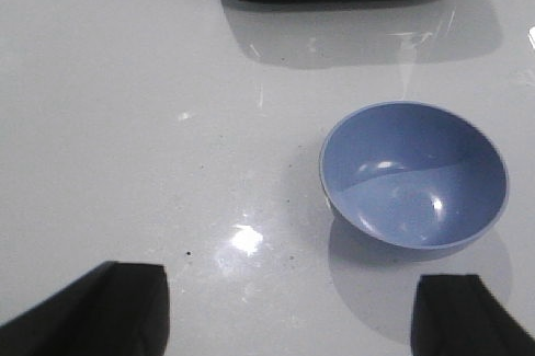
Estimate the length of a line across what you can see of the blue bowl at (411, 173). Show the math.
True span ≈ 13.3 cm
Edges: (322, 148), (505, 203)
Apparent span = √((505 − 322)² + (203 − 148)²) = 191 px
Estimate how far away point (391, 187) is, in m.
0.438
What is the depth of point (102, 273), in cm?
10.5
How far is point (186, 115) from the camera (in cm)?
49.5
